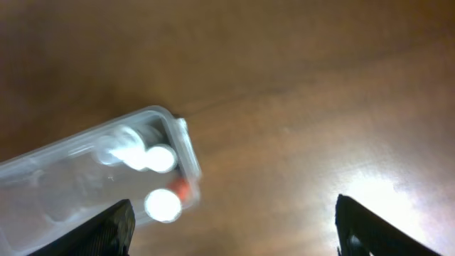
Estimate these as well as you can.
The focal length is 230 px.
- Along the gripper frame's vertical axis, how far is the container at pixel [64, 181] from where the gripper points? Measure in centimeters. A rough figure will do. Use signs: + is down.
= 18
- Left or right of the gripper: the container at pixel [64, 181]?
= left
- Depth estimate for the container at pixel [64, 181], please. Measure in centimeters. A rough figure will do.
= 40
